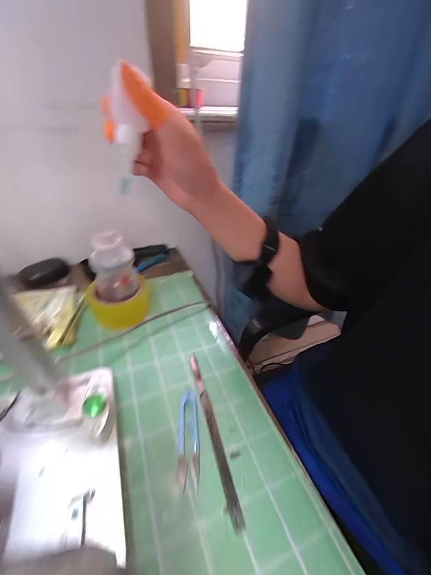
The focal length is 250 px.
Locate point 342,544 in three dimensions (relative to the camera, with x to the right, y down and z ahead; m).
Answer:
(0.121, 0.245, 0.234)

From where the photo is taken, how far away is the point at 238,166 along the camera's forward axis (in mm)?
500

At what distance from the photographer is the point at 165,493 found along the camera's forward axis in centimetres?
25.3

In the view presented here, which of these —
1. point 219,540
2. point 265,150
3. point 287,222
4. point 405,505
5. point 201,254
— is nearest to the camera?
point 219,540

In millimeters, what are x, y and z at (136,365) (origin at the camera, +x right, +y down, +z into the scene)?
(-118, 116, 367)

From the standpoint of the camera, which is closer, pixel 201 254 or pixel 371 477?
pixel 371 477

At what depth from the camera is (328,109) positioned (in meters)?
0.516

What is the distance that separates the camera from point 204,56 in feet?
1.820

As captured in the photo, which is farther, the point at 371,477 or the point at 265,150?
the point at 265,150

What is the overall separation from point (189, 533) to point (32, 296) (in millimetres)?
430

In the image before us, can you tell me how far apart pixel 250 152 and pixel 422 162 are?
30.7 cm

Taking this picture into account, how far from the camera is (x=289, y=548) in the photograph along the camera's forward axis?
0.232 m

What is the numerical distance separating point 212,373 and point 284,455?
0.132m

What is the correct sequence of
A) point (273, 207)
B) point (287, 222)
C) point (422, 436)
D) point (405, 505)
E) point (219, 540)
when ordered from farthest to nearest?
point (287, 222) → point (273, 207) → point (422, 436) → point (405, 505) → point (219, 540)

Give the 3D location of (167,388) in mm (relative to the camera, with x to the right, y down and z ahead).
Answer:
(-67, 140, 343)

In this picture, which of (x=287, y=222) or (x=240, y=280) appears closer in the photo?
(x=240, y=280)

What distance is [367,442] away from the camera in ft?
1.060

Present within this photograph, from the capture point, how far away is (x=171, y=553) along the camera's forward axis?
221 millimetres

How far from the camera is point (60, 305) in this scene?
0.437 meters

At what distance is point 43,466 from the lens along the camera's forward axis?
0.253 meters

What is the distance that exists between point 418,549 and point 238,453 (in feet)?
0.656

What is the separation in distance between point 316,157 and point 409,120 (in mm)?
280

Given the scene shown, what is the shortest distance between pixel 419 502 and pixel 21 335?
44.7 centimetres
